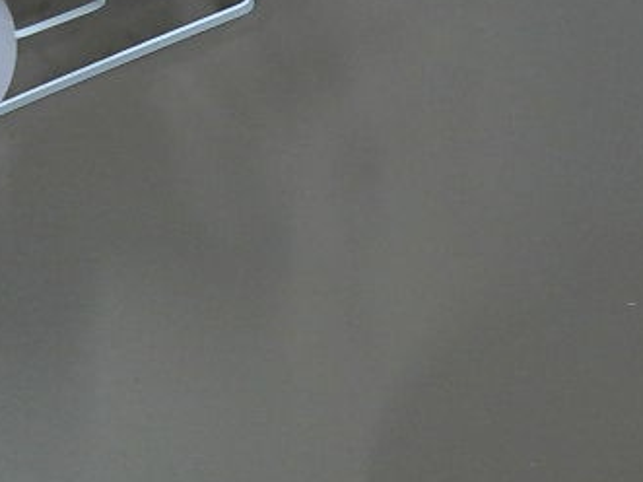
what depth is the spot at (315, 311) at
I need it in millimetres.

The spot at (315, 311) sits about 387 millimetres away.

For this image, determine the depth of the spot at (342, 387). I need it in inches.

Approximately 15.3 inches.

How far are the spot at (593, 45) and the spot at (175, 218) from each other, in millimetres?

My estimate is 193 millimetres.

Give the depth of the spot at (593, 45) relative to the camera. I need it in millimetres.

Estimated at 381 millimetres.

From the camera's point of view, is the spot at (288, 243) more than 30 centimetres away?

yes

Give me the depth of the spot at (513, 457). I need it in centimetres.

It's roughly 39.0 centimetres from the lens.

